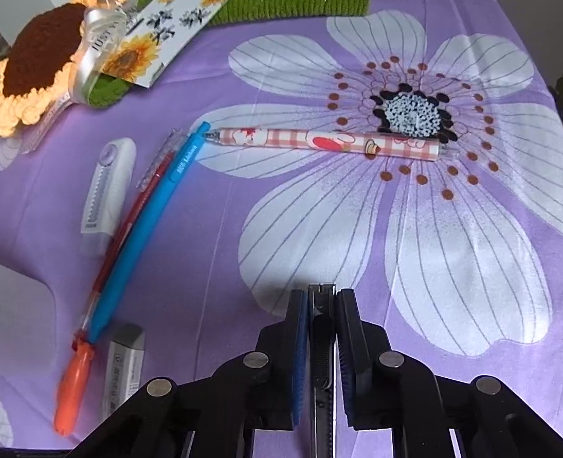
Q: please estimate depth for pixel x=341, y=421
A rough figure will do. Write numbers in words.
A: eleven centimetres
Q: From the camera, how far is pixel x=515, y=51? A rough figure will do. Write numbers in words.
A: sixteen centimetres
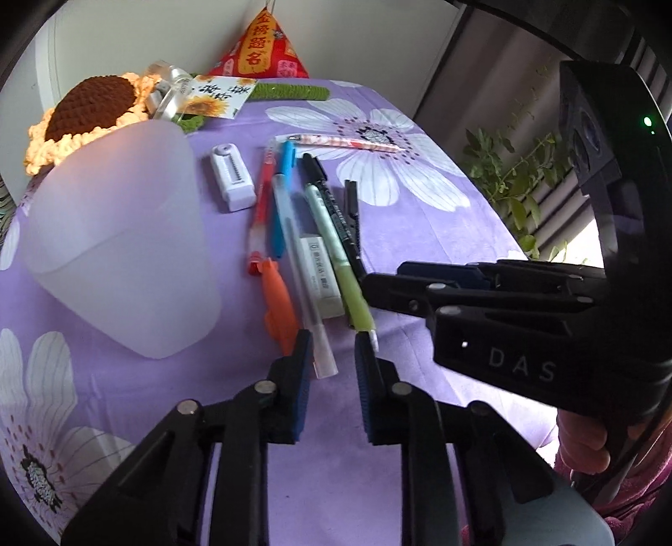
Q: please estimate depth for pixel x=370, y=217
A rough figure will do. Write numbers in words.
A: twenty-one centimetres
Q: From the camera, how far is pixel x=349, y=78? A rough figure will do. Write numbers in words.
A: fifty-seven centimetres
